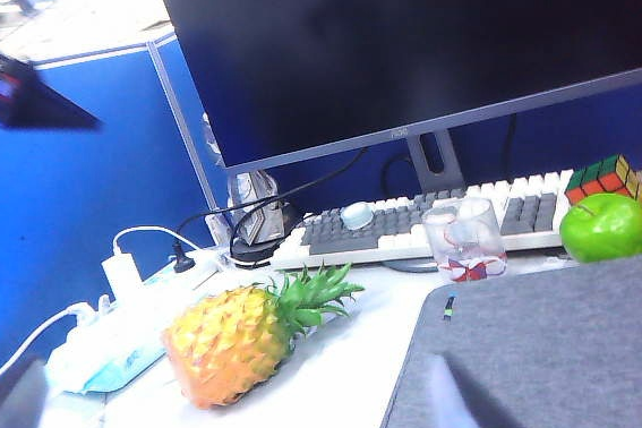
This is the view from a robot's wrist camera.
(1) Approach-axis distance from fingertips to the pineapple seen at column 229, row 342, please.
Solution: 27.4 cm
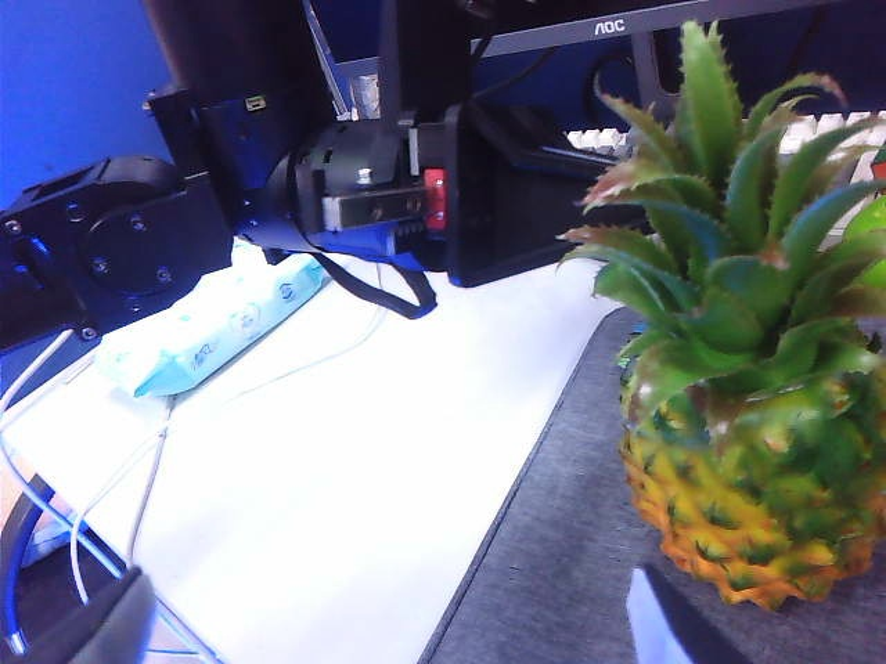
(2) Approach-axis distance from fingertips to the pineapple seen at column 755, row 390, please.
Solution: 10.6 cm
